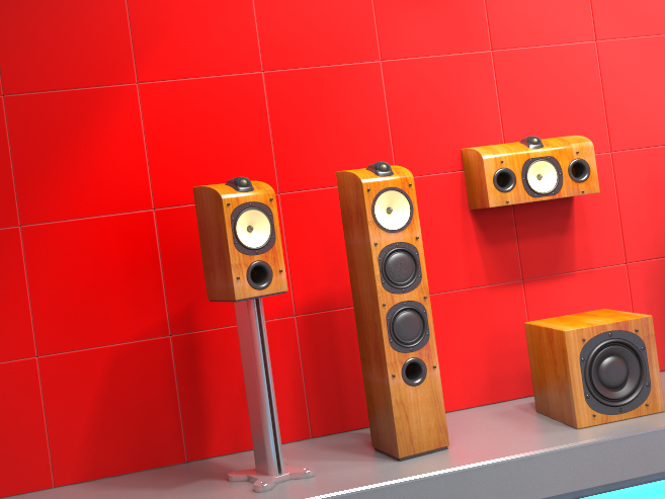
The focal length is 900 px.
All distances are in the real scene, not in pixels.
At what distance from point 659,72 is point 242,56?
74.2 inches

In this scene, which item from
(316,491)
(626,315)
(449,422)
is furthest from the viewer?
(449,422)

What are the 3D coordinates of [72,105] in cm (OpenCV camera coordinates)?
(-100, -56, 347)

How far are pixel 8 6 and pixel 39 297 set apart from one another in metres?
1.11

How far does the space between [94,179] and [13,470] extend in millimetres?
1131

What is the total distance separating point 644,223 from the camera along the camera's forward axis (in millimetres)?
3980

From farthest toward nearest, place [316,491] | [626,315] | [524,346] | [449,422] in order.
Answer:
[524,346] → [449,422] → [626,315] → [316,491]

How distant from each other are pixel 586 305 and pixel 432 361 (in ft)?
3.44

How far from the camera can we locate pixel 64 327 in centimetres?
347

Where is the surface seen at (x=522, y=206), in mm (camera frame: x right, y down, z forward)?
(823, -184, 3858)

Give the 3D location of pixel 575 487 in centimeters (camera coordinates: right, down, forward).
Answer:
(82, 80, 306)

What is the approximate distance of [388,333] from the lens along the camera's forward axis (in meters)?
3.15

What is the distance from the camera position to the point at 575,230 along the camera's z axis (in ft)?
12.8

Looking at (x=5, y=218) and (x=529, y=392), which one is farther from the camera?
(x=529, y=392)

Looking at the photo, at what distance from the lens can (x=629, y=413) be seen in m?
3.29

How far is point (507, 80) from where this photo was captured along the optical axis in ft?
12.6

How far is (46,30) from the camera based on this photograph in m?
3.44

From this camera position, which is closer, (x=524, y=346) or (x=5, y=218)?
(x=5, y=218)

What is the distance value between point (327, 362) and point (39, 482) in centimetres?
118

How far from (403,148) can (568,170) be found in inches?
27.0

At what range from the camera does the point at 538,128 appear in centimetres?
387

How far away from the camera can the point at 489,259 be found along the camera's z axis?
3.83m

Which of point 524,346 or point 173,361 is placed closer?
point 173,361
